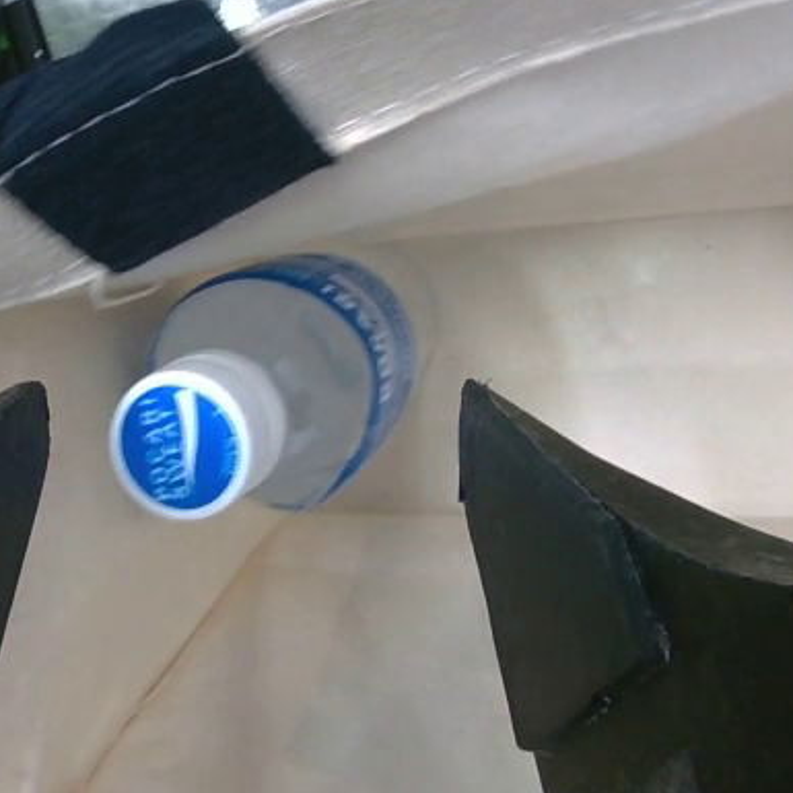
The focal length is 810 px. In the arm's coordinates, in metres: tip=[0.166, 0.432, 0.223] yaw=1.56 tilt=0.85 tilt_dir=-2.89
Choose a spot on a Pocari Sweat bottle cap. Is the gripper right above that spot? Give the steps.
Pocari Sweat bottle cap: pixel (200, 427)
Going straight down, the gripper lands at: (256, 396)
Error right in the image: about -0.008 m
Error up in the image: about -0.005 m
Image right, in the arm's axes = (cos(yaw), sin(yaw)) = (cos(1.56), sin(1.56)) = (0.011, 1.000)
Image up, in the arm's axes = (-sin(yaw), cos(yaw)) = (-1.000, 0.011)
Move = error right * image right + error up * image up = -0.008 * (0.011, 1.000) + (-0.005) * (-1.000, 0.011) = (0.005, -0.008) m
New position = tip + move = (0.166, 0.432) + (0.005, -0.008) = (0.171, 0.424) m
Length of the move = sqrt(0.005^2 + (-0.008)^2) = 0.009 m
Lined up (within 0.02 m)? 0.009 < 0.02, so yes
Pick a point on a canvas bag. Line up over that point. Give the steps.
Canvas bag: pixel (629, 120)
Going straight down, the gripper lands at: (256, 396)
Error right in the image: about 0.064 m
Error up in the image: about 0.049 m
Image right, in the arm's axes = (cos(yaw), sin(yaw)) = (cos(1.56), sin(1.56)) = (0.011, 1.000)
Image up, in the arm's axes = (-sin(yaw), cos(yaw)) = (-1.000, 0.011)
Move = error right * image right + error up * image up = 0.064 * (0.011, 1.000) + 0.049 * (-1.000, 0.011) = (-0.048, 0.065) m
New position = tip + move = (0.166, 0.432) + (-0.048, 0.065) = (0.118, 0.497) m
Length of the move = sqrt((-0.048)^2 + 0.065^2) = 0.081 m
Lined up already (within 0.02 m)? 0.081 >= 0.02, so no
